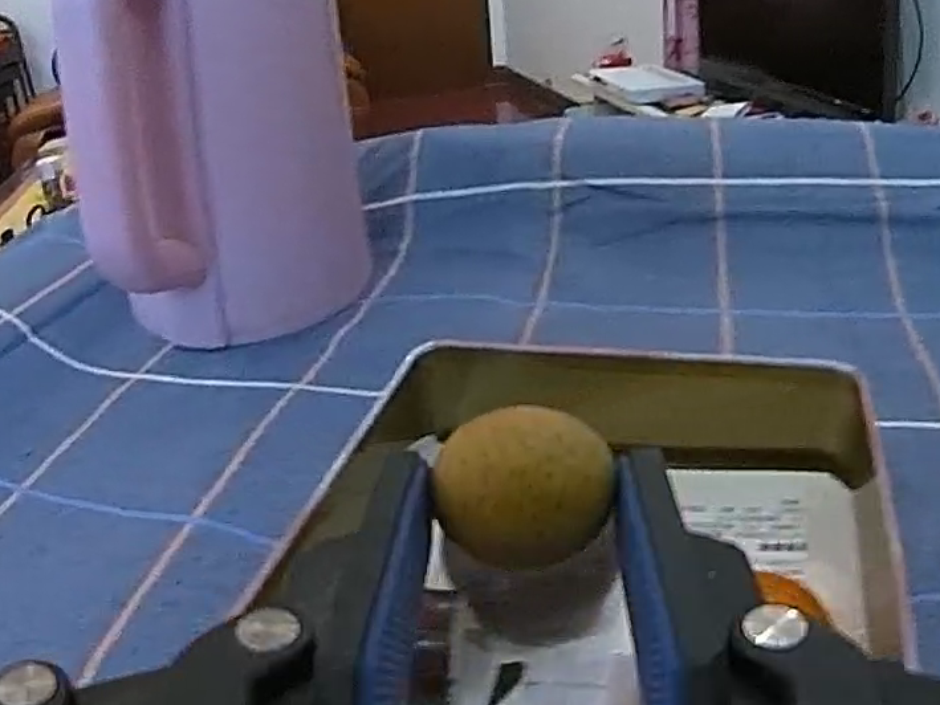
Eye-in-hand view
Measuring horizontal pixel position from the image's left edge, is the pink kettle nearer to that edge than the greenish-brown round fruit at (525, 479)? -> yes
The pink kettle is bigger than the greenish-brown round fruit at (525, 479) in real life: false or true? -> true
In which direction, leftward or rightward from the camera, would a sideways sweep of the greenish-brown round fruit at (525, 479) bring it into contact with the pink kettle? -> leftward
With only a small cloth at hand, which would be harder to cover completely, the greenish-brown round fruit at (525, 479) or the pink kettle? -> the pink kettle
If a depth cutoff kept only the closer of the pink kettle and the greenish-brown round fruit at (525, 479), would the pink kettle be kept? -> no
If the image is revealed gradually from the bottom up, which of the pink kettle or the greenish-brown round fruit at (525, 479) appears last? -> the pink kettle
